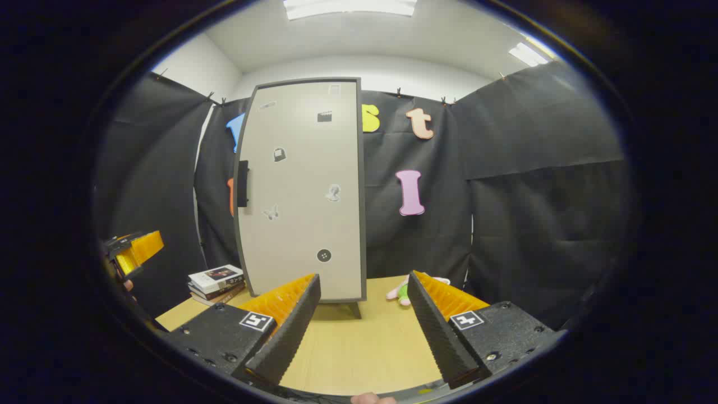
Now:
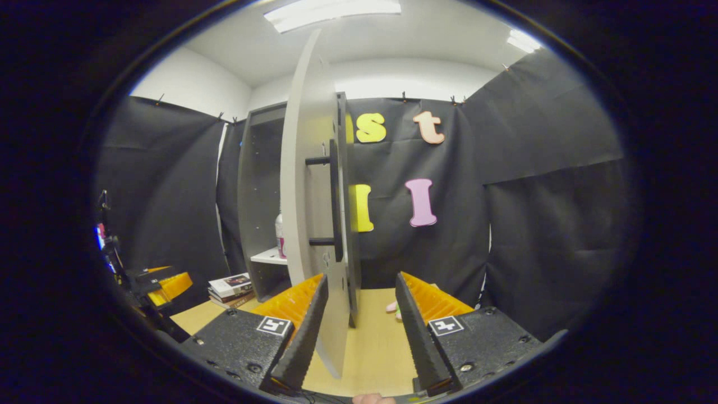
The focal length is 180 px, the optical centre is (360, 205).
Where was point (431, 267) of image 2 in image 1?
[418, 256]
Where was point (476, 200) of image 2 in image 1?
[460, 193]
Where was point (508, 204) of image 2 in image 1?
[490, 197]
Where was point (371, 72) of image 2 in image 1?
[368, 69]
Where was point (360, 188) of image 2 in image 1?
hidden
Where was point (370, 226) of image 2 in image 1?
hidden
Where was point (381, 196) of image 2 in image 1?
[371, 184]
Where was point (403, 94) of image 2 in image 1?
[398, 90]
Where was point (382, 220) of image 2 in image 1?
[372, 208]
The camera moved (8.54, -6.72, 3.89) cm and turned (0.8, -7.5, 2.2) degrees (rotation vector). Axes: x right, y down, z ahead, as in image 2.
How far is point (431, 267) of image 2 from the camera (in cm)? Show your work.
Same point in image 1: (418, 256)
Lens distortion: too large to triangulate
Estimated depth ≈ 91.9 cm
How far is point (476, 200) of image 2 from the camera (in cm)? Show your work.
Same point in image 1: (460, 193)
Lens distortion: too large to triangulate
Estimated depth ≈ 86.5 cm
